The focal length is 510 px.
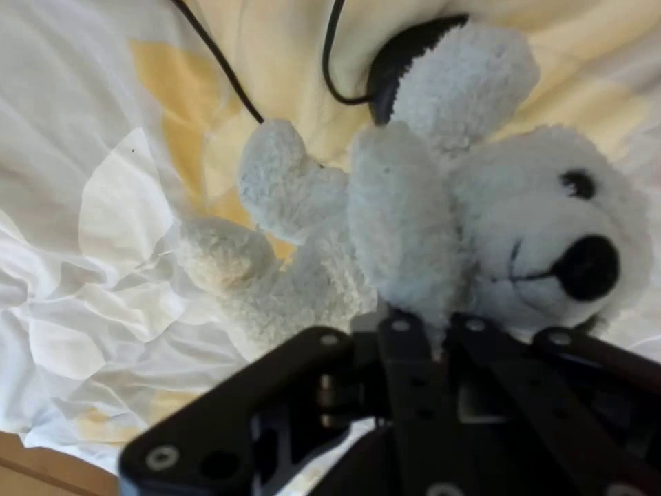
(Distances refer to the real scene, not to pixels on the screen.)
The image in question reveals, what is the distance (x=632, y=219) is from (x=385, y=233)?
6.9 cm

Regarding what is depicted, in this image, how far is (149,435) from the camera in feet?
0.290

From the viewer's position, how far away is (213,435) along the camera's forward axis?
8.9 cm

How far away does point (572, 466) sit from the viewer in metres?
0.075

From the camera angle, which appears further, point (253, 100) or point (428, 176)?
point (253, 100)

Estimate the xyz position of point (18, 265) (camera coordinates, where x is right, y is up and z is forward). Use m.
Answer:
(-0.314, -0.018, 0.497)

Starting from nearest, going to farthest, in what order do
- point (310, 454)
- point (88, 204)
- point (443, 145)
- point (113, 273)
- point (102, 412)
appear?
1. point (310, 454)
2. point (443, 145)
3. point (88, 204)
4. point (113, 273)
5. point (102, 412)

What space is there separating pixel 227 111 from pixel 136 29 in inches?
3.18

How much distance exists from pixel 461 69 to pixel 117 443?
82.1cm

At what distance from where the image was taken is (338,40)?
1.095ft

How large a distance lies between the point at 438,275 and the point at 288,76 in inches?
9.99

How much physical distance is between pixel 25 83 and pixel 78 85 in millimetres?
39

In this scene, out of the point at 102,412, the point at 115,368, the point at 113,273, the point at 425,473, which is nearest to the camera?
the point at 425,473

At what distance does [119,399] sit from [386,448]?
27.44 inches

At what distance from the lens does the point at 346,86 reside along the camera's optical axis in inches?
14.06

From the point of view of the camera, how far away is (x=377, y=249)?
151 millimetres

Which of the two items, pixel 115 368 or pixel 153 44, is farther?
pixel 115 368

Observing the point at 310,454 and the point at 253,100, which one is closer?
the point at 310,454

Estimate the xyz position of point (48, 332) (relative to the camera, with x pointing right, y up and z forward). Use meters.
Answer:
(-0.325, -0.097, 0.571)

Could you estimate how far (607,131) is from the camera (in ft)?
1.236

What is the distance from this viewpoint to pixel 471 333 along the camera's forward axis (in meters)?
0.124

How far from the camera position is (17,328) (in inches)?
23.28

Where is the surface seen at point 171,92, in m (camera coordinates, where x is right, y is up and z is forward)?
(-0.116, 0.113, 0.364)
